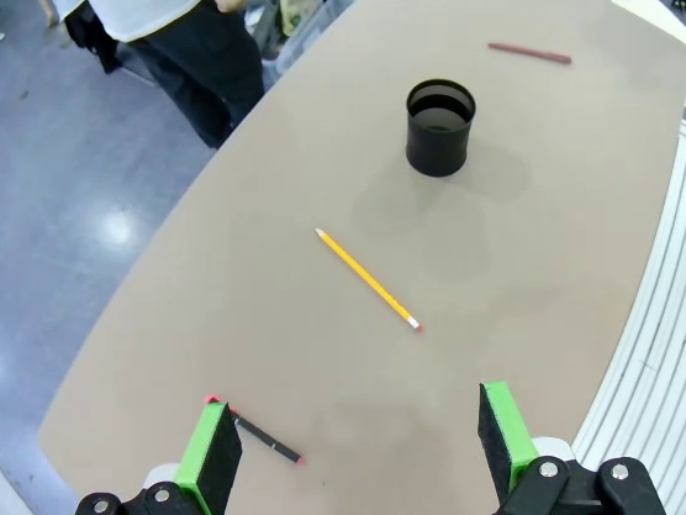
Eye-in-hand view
**Between the spot at <317, 508> and the spot at <128, 162>, what's closest to the camera?**
The spot at <317, 508>.

**What's the range from the camera to the spot at <174, 153>?**
1.87 m.

**Distance of the spot at <317, 508> relative to the spot at <10, 500>?**
1.95 m.

**How far away does the spot at <10, 500> sit from the point where this was shot?**
1.41 m.

**i need the depth for the spot at <37, 371>**
1.62 m.

